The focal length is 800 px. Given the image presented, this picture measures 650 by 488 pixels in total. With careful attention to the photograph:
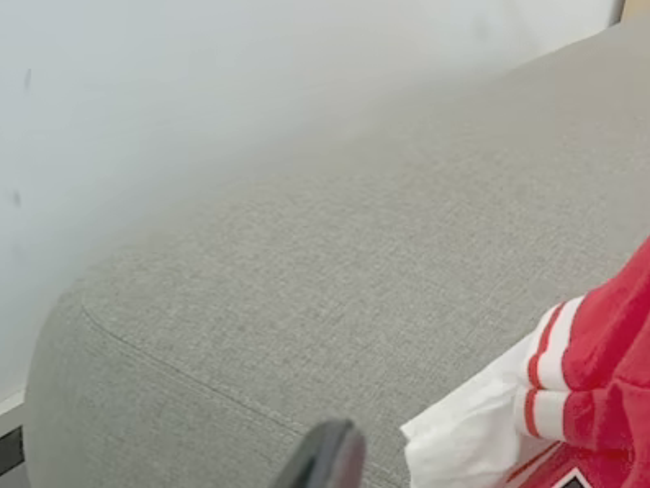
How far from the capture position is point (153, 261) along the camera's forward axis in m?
0.52

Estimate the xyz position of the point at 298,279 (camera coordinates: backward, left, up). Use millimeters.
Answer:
(-486, 14, -21)

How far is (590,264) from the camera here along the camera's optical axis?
1.595ft

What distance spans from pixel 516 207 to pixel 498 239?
47 millimetres

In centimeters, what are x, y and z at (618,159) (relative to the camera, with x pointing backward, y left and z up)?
(-61.3, -22.7, 6.9)

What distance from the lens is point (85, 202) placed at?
80.5 centimetres

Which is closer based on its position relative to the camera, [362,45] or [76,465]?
[76,465]

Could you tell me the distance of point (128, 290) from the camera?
1.649 ft

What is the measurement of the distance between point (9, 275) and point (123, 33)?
231 millimetres

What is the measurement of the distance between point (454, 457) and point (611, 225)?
1.052ft

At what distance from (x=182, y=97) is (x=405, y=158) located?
316mm

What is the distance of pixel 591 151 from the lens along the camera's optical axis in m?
0.62

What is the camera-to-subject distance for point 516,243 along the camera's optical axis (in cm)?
50.6

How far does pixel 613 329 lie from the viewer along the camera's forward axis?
0.22 m

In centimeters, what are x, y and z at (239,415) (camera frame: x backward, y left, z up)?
(-43.0, 4.4, -8.9)

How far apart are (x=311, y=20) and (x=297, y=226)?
49.0 centimetres

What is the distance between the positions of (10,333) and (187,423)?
399mm

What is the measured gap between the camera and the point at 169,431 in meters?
0.45

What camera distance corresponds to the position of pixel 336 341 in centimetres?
44.2
